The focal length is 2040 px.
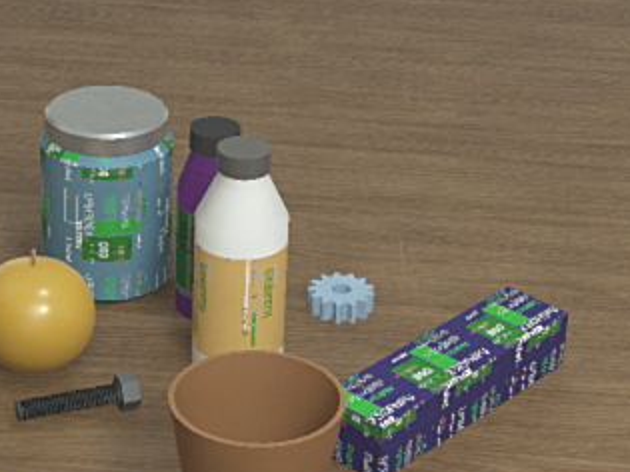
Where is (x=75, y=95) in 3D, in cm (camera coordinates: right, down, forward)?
(-14.5, -8.6, 124.2)

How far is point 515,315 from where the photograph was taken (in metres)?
1.187

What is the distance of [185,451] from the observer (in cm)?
101.0

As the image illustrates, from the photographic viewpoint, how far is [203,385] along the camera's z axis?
1.051 metres

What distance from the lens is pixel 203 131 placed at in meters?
1.192

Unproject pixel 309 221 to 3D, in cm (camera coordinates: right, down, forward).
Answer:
(-0.4, -1.0, 135.8)

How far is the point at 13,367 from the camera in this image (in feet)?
3.805

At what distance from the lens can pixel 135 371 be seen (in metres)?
1.185

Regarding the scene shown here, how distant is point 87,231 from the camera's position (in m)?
1.221

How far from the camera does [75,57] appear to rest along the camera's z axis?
158.0 cm

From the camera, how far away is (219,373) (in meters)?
1.055
